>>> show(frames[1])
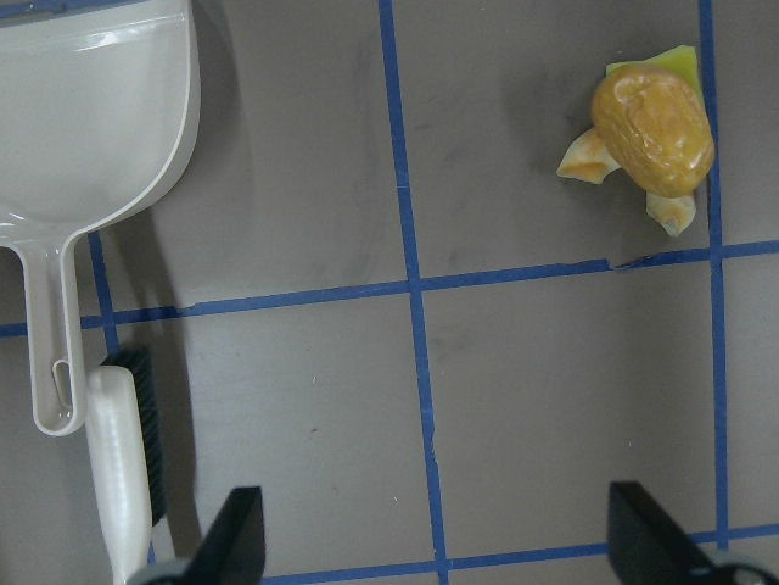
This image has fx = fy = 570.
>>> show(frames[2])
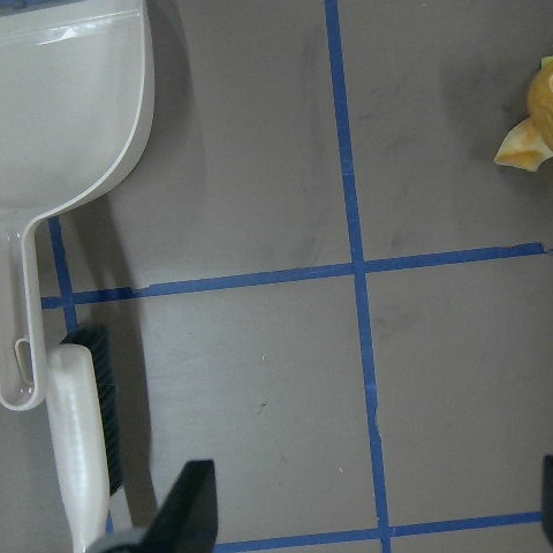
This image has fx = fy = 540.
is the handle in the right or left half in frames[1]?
left

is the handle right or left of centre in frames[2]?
left

